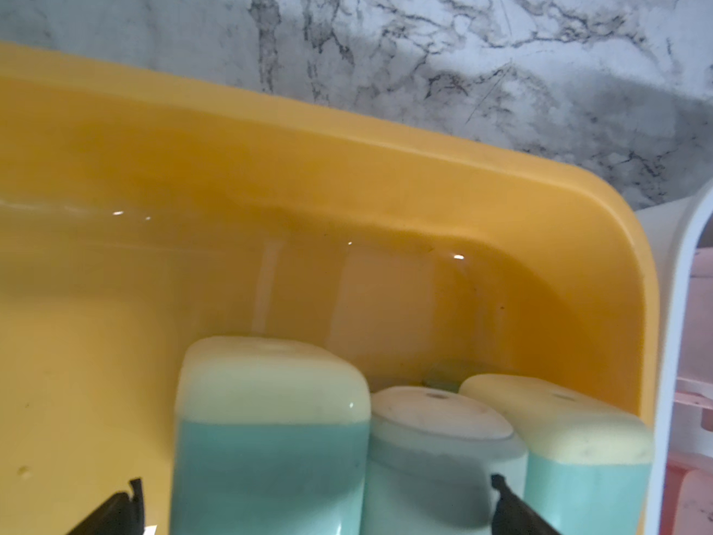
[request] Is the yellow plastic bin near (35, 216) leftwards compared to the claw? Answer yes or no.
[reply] yes
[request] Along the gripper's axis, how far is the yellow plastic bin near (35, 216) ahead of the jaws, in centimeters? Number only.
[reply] 8.1
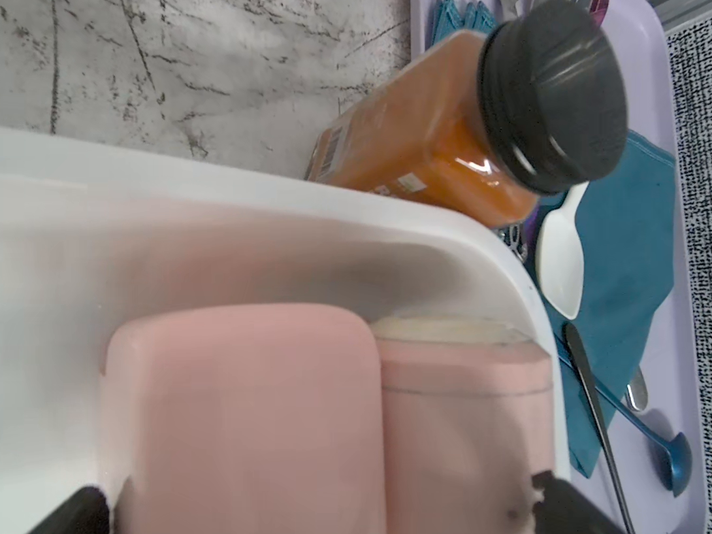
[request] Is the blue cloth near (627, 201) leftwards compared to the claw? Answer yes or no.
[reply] no
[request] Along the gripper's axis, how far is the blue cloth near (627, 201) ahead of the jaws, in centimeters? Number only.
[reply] 23.3
